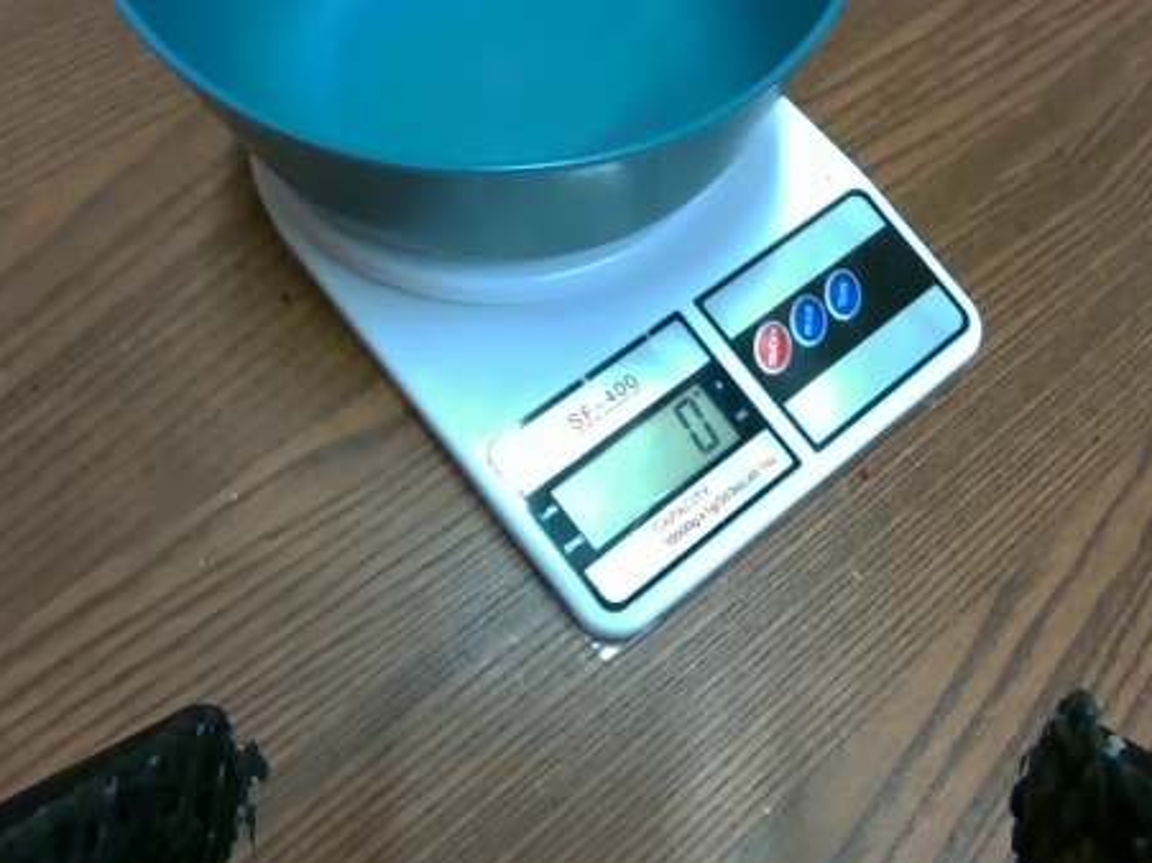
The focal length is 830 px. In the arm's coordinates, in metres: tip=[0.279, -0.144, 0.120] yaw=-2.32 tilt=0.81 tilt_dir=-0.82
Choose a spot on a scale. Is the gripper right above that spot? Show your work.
Scale: pixel (655, 379)
Going straight down, the gripper lands at: (608, 759)
Offset right in the image: about 0.010 m
Offset up in the image: about 0.099 m
Image right, in the arm's axes = (cos(yaw), sin(yaw)) = (cos(-2.32), sin(-2.32)) = (-0.681, -0.732)
Image up, in the arm's axes = (-sin(yaw), cos(yaw)) = (0.732, -0.681)
Move = offset right * image right + offset up * image up = 0.010 * (-0.681, -0.732) + 0.099 * (0.732, -0.681) = (0.066, -0.075) m
Target = tip + move = (0.279, -0.144) + (0.066, -0.075) = (0.345, -0.219) m
Length of the move = sqrt(0.066^2 + (-0.075)^2) = 0.100 m
Lined up (within 0.02 m)? 0.100 >= 0.02, so no
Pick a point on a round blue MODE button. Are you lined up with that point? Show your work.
Round blue MODE button: pixel (808, 317)
Going straight down, the gripper lands at: (608, 759)
Offset right in the image: about 0.055 m
Offset up in the image: about 0.122 m
Image right, in the arm's axes = (cos(yaw), sin(yaw)) = (cos(-2.32), sin(-2.32)) = (-0.681, -0.732)
Image up, in the arm's axes = (-sin(yaw), cos(yaw)) = (0.732, -0.681)
Move = offset right * image right + offset up * image up = 0.055 * (-0.681, -0.732) + 0.122 * (0.732, -0.681) = (0.052, -0.123) m
Target = tip + move = (0.279, -0.144) + (0.052, -0.123) = (0.331, -0.267) m
Length of the move = sqrt(0.052^2 + (-0.123)^2) = 0.134 m
Lined up (within 0.02 m)? 0.134 >= 0.02, so no
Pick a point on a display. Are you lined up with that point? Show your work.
Display: pixel (683, 435)
Going straight down, the gripper lands at: (608, 759)
Offset right in the image: about 0.019 m
Offset up in the image: about 0.084 m
Image right, in the arm's axes = (cos(yaw), sin(yaw)) = (cos(-2.32), sin(-2.32)) = (-0.681, -0.732)
Image up, in the arm's axes = (-sin(yaw), cos(yaw)) = (0.732, -0.681)
Move = offset right * image right + offset up * image up = 0.019 * (-0.681, -0.732) + 0.084 * (0.732, -0.681) = (0.049, -0.071) m
Target = tip + move = (0.279, -0.144) + (0.049, -0.071) = (0.328, -0.215) m
Length of the move = sqrt(0.049^2 + (-0.071)^2) = 0.086 m
Lined up (within 0.02 m)? 0.086 >= 0.02, so no
